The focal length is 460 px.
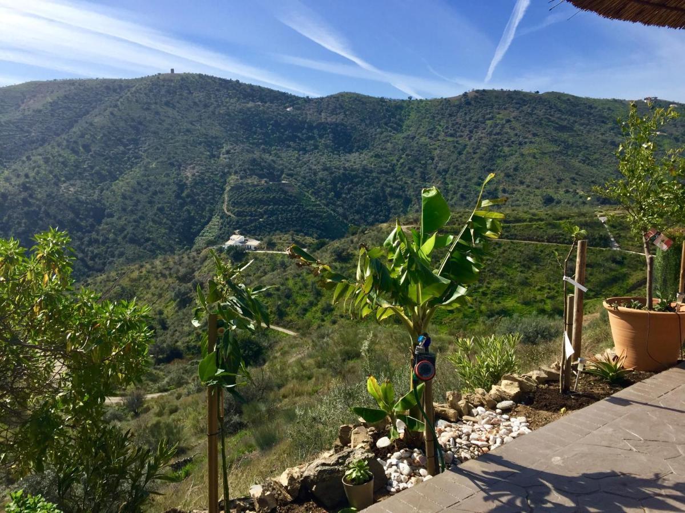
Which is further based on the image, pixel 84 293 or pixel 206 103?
pixel 206 103

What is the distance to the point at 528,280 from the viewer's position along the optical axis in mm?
23609

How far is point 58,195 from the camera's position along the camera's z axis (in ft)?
147

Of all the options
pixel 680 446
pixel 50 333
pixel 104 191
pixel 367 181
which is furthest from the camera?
pixel 367 181

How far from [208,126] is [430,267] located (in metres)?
70.6

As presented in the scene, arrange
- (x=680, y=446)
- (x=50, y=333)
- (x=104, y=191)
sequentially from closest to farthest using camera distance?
(x=50, y=333), (x=680, y=446), (x=104, y=191)

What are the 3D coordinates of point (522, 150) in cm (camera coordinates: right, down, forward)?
(2214, -1306, 5694)

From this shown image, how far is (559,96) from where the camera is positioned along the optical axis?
75750mm

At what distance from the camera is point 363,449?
3.67 meters

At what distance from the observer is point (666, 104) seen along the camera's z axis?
6225 centimetres

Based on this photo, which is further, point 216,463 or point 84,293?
point 84,293

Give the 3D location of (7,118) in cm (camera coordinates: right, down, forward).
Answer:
(-4486, -1844, 6175)

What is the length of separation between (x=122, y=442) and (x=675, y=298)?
25.8 feet

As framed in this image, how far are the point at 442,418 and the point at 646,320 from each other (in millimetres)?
2923

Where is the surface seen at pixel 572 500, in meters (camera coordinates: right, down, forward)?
(1.44, 1.53, 2.89)

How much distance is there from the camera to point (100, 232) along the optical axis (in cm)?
4241

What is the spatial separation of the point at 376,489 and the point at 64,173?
56540mm

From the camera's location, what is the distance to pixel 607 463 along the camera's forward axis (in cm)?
338

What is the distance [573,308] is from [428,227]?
2.36 meters

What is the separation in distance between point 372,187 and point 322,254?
28.7m

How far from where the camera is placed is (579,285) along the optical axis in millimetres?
4637

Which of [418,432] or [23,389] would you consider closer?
[23,389]

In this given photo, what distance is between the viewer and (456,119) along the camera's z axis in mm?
71812
